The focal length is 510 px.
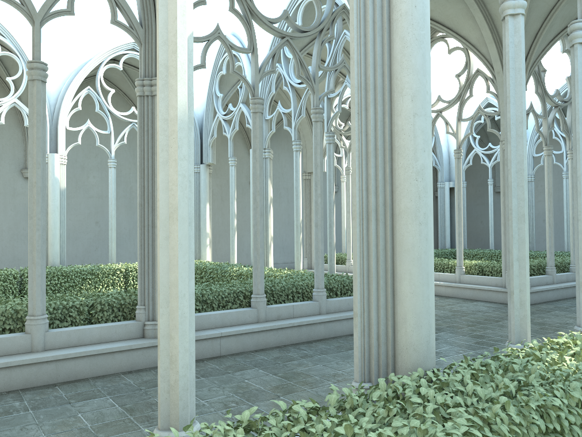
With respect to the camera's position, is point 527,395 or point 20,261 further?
point 20,261

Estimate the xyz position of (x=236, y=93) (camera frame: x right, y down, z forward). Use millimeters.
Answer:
(-2255, -5129, 20967)

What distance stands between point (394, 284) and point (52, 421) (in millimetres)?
3757

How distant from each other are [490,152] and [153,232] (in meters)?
19.2

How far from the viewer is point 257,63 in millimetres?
8574

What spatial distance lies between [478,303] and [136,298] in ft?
28.2

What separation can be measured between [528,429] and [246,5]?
7.66 m

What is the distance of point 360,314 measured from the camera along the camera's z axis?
354 cm

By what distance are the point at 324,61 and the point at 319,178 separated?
8774 millimetres

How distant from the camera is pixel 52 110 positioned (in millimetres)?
14701

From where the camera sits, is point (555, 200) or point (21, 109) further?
point (555, 200)

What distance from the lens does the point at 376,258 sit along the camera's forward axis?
354 cm

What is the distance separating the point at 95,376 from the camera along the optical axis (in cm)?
657

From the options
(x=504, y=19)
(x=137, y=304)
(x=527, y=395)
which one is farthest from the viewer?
(x=137, y=304)

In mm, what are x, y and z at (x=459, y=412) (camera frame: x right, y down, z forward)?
(863, 994, 2613)

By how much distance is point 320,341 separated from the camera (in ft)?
27.9

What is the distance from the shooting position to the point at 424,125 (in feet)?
11.4

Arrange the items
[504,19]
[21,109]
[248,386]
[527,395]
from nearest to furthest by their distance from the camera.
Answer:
[527,395] < [504,19] < [248,386] < [21,109]

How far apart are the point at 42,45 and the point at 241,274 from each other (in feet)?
32.7

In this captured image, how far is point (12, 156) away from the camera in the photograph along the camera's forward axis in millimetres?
17619

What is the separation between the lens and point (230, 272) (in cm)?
1310

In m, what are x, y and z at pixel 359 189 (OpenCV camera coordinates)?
(0.48, -0.20, 3.56)

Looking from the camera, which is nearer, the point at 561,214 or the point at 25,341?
the point at 25,341
